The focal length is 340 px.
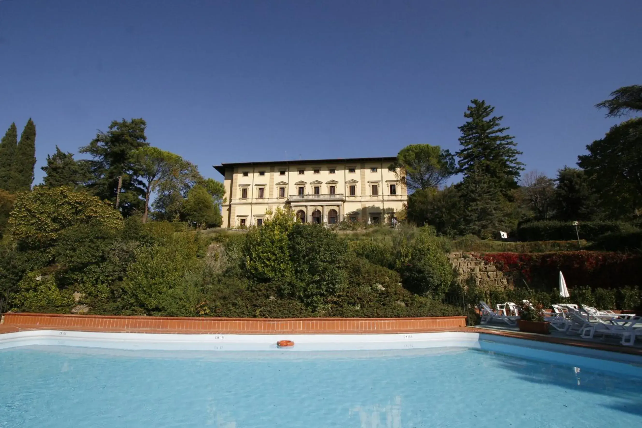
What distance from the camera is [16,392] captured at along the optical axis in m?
4.20

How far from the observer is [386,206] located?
32.8m

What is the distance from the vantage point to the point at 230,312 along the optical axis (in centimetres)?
736

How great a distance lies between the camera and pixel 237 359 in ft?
19.0

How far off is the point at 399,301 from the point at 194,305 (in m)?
4.70

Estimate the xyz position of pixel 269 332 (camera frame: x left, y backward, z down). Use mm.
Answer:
(1029, -6688, 2352)

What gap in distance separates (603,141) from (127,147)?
103 feet

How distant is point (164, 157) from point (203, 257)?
783 inches

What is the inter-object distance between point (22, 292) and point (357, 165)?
93.9 feet

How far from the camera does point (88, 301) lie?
328 inches

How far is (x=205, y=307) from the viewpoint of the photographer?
24.7 feet

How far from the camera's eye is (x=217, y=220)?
31.6m

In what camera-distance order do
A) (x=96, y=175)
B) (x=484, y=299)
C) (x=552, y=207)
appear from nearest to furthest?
(x=484, y=299) < (x=552, y=207) < (x=96, y=175)

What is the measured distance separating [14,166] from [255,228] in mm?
34074

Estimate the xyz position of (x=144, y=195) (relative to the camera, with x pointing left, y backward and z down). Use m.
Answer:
(14.62, -27.81, -1.54)

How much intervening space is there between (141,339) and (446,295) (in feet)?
23.6

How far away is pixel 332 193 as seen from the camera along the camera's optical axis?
33.6 metres

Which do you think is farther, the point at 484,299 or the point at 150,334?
the point at 484,299

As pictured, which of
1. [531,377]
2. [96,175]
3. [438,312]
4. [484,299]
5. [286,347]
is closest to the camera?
[531,377]

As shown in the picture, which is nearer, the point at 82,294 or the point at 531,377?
the point at 531,377

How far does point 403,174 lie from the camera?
105ft

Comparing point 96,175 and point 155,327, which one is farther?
point 96,175

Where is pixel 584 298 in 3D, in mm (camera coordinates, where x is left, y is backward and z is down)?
(-6548, -8344, 2095)
